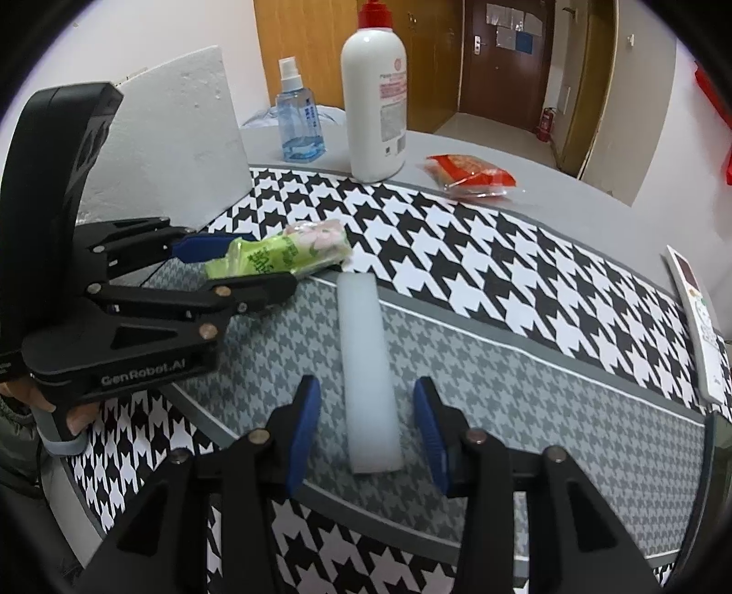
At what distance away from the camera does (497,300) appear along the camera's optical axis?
0.157 m

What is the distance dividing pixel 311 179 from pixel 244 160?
0.071 m

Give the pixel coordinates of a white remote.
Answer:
[699, 328]

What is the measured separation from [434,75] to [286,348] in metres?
2.573

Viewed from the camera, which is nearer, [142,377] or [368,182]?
[142,377]

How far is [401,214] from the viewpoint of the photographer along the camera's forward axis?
0.208 meters

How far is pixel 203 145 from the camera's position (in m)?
0.175

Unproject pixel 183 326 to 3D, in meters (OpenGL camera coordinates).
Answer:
(-0.066, -0.006, -0.085)

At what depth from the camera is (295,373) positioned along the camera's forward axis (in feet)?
0.450

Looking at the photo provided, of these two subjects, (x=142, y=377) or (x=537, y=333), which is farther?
(x=537, y=333)

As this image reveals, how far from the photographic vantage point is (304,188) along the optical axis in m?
0.243

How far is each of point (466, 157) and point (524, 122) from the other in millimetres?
3538

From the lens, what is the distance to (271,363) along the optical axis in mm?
141

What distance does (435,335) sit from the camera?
0.480 ft

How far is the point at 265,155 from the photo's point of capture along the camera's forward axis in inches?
12.22

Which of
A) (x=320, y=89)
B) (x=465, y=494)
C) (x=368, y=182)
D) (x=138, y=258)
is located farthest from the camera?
(x=320, y=89)

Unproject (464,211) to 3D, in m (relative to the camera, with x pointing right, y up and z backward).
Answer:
(0.080, 0.081, -0.208)

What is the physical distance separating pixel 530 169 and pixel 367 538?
373 mm

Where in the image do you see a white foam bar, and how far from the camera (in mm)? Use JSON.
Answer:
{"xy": [367, 379], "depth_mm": 126}
